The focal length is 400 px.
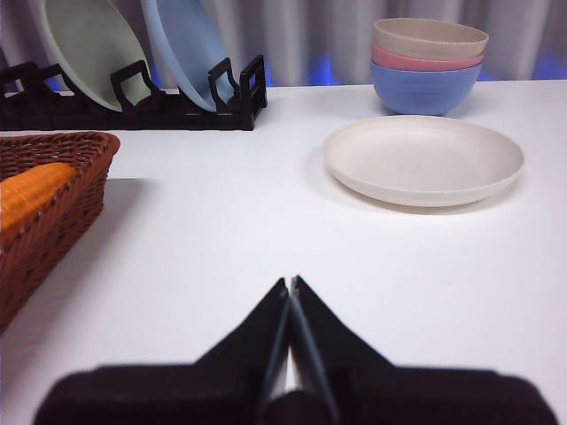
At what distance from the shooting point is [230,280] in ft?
0.993

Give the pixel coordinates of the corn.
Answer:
[31, 196]

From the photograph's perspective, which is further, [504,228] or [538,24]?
[538,24]

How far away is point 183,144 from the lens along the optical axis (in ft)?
1.782

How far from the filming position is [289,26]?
2.382 ft

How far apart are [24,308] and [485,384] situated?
1.048ft

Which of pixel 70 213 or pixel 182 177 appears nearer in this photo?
pixel 70 213

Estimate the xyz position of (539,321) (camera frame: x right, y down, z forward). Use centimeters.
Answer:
(15.7, 7.0, 25.4)

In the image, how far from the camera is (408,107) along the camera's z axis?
1.792 feet

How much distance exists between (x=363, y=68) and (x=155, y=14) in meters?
0.402

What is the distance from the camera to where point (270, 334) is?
91 mm

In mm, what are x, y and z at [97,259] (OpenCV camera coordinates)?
(-159, 40, 332)

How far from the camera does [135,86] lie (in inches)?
25.68

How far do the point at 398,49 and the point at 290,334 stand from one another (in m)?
0.476

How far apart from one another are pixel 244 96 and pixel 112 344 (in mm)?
390

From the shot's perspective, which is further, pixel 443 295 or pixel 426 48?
pixel 426 48

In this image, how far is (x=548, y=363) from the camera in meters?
0.228

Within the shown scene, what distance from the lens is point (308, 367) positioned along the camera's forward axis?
9.2cm
